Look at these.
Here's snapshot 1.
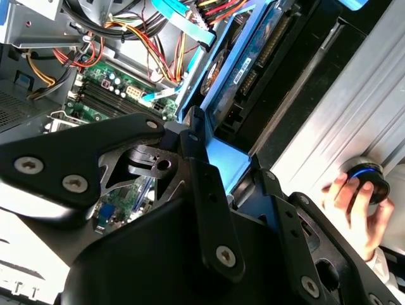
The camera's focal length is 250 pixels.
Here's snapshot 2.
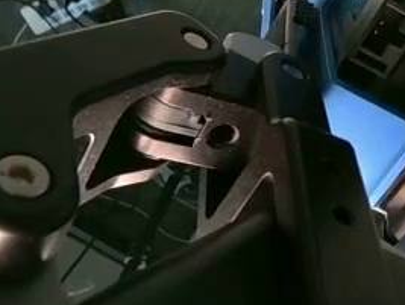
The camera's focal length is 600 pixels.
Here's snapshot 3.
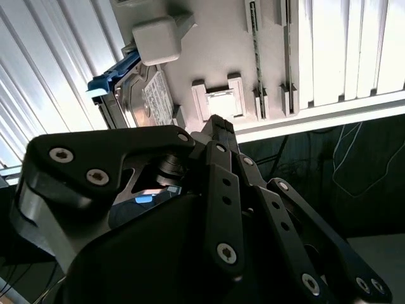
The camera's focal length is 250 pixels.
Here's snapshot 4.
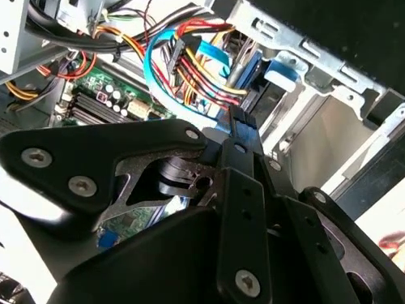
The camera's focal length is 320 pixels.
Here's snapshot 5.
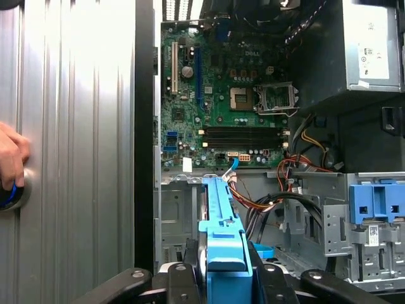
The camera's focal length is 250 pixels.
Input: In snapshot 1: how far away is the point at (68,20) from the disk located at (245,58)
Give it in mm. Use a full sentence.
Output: Going straight from the disk located at (245,58) to the point at (68,20) covers 248 millimetres.
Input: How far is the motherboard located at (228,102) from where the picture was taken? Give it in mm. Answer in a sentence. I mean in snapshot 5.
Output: The distance between the camera and the motherboard located at (228,102) comes out to 436 millimetres.
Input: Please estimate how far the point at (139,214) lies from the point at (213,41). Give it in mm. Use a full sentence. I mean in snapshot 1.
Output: The 3D distance between the point at (139,214) and the point at (213,41) comes to 352 millimetres.
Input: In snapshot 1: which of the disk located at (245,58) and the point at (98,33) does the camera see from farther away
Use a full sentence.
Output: For the disk located at (245,58) versus the point at (98,33), the deeper object is the point at (98,33).
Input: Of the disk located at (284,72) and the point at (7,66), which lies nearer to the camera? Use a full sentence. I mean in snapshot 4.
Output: Checking the disk located at (284,72) against the point at (7,66), the one with less depth is the disk located at (284,72).
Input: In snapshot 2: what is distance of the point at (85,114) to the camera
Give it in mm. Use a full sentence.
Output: The point at (85,114) lies at roughly 91 millimetres from the camera.
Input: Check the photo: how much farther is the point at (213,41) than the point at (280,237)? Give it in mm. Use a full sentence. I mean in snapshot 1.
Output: Measured from the camera, the point at (213,41) sits behind the point at (280,237) by 99 millimetres.
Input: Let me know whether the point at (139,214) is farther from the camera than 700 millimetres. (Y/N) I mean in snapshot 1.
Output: N.
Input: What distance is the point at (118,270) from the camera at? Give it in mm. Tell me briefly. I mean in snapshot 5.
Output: The point at (118,270) is at a depth of 412 millimetres.
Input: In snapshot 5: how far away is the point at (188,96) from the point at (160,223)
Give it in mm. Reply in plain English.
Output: Straight-line distance, the point at (160,223) to the point at (188,96): 238 millimetres.
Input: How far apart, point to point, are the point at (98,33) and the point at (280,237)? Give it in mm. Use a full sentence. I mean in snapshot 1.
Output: Measured point to point, the point at (98,33) and the point at (280,237) are 295 millimetres apart.
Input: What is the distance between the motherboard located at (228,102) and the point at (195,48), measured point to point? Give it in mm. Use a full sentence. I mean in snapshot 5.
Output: The distance of the motherboard located at (228,102) from the point at (195,48) is about 108 millimetres.
